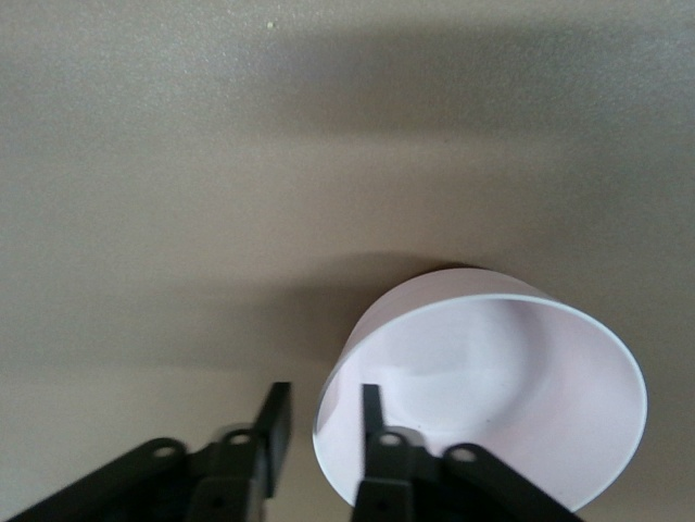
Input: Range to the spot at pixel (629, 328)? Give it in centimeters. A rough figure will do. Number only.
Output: 18
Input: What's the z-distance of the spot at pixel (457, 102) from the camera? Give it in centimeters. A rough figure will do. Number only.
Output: 15
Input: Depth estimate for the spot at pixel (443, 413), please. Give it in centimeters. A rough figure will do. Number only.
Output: 19
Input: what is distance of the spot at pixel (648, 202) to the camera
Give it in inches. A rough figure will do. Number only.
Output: 6
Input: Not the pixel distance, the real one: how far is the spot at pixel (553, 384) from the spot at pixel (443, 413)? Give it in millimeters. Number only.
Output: 50
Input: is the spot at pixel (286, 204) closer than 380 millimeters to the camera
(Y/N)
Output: Y
